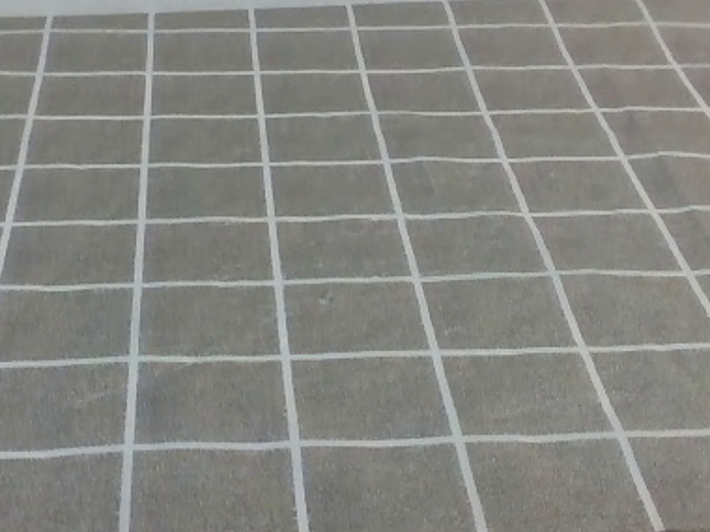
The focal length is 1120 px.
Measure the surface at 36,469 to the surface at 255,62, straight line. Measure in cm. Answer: 26.3 cm.
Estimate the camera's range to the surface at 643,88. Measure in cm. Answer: 52.7 cm.
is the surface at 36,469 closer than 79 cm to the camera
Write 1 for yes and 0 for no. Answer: 1
